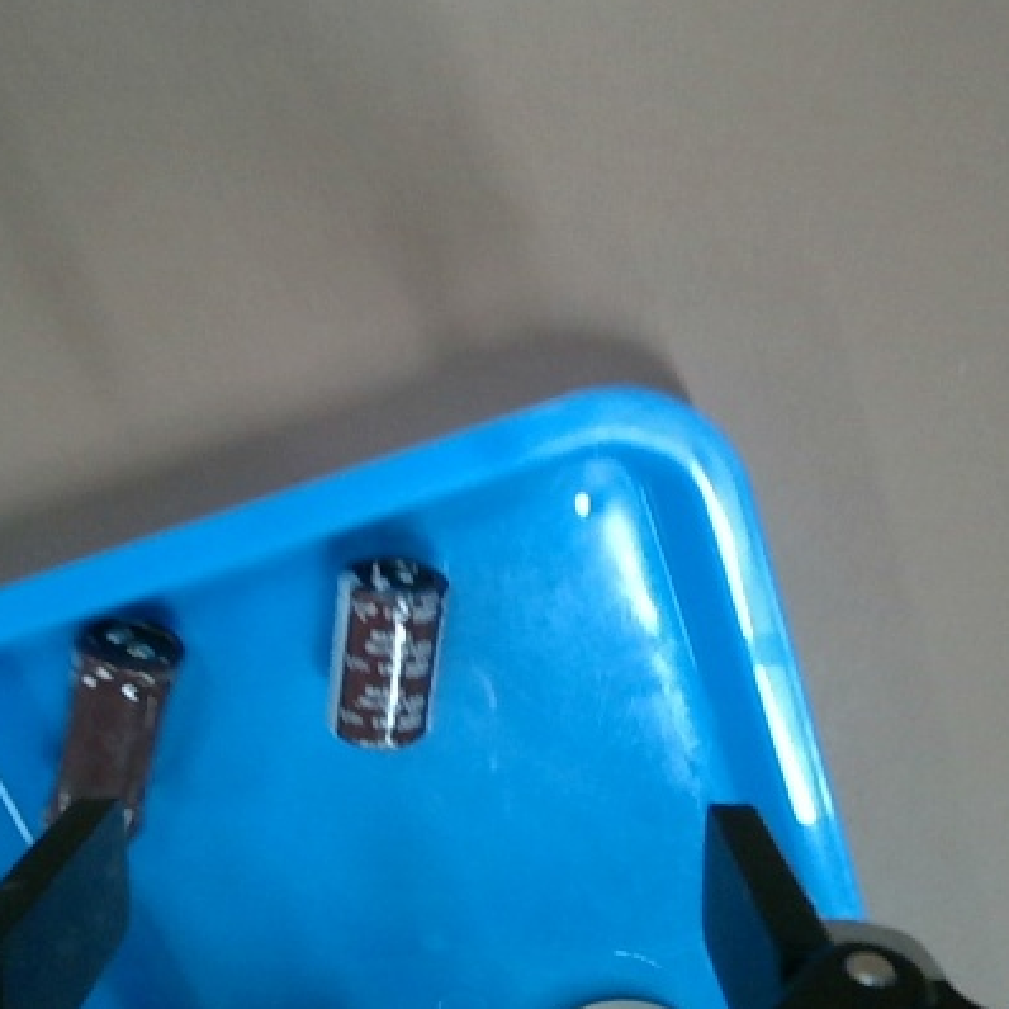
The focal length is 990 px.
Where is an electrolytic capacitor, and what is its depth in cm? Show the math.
Location: (128, 662)
Edges: (70, 718), (155, 732)
Span in pixels = sqrt((155 - 70)**2 + (732 - 718)**2) = 86 px
Real span ~ 2.2 cm
Distance from the camera = focal length * real span / span in pixels = 990 * 2.2 / 86 = 25.3 cm
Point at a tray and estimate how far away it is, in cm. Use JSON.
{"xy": [348, 906], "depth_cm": 30.8}
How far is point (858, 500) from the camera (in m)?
0.281
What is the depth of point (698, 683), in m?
0.290
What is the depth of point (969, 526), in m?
0.283
